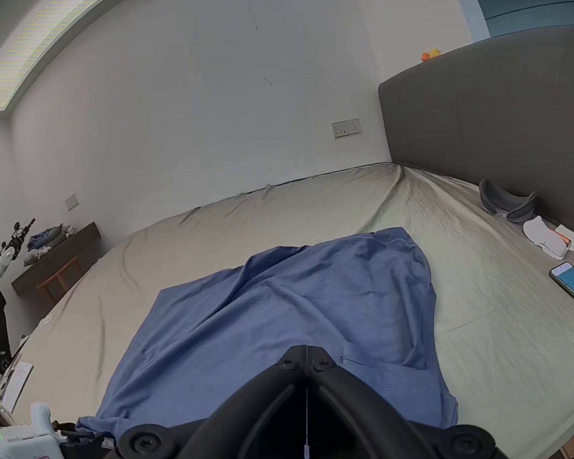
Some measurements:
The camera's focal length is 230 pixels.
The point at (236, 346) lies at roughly 0.335m from the camera.
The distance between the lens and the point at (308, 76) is 1.224m.
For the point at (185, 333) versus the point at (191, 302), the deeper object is the point at (191, 302).
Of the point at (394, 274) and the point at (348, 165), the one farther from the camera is the point at (348, 165).
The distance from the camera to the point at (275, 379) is 0.074m.
